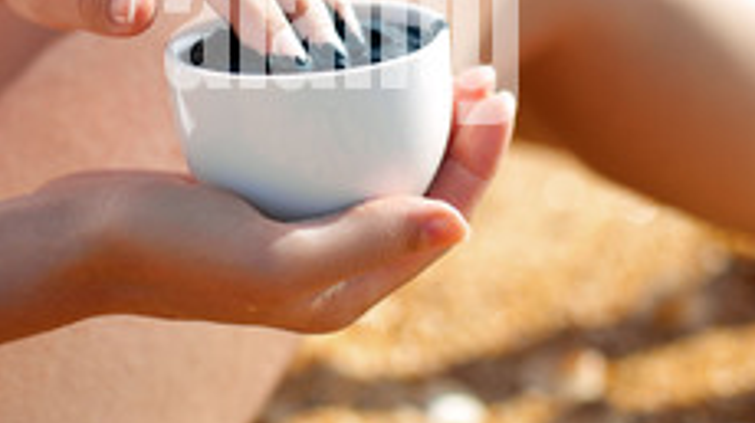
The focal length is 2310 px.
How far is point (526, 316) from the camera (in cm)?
127.2
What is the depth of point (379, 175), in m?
0.753
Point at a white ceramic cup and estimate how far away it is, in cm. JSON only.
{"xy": [316, 122], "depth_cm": 73.4}
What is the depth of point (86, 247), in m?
0.743
